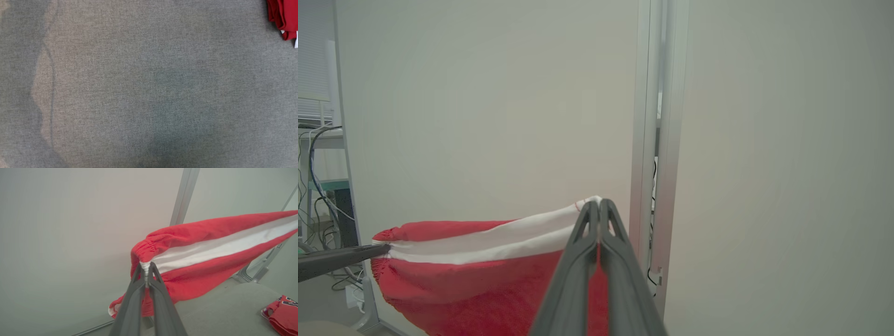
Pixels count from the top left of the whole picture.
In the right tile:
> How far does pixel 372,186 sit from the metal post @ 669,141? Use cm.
87.9
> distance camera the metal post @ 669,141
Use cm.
40.5
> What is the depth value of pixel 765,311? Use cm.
34.1
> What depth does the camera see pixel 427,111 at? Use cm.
58.4
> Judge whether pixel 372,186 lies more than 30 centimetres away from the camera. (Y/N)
Y
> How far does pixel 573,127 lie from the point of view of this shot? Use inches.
18.1
